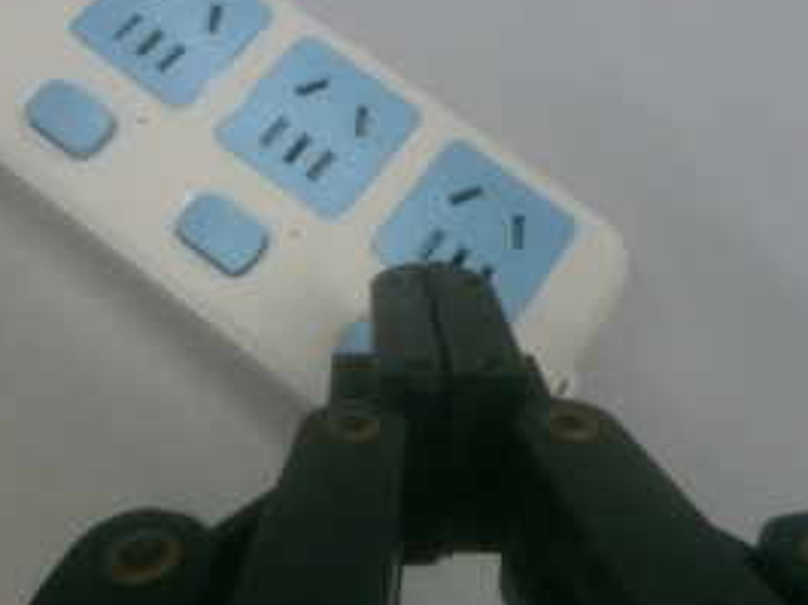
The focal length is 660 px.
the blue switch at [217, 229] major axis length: 1.8 cm
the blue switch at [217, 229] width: 1.2 cm
